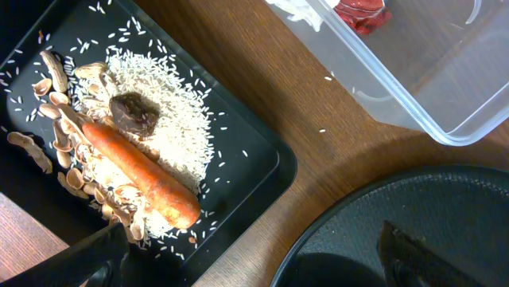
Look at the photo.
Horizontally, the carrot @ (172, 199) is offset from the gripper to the left.
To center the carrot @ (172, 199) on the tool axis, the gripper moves 0.071 meters to the left and 0.068 meters down.
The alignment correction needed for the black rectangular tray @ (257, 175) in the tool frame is 0.002 meters to the right and 0.067 meters down.
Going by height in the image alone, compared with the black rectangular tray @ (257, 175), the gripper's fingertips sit lower.
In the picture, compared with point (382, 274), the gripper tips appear higher.
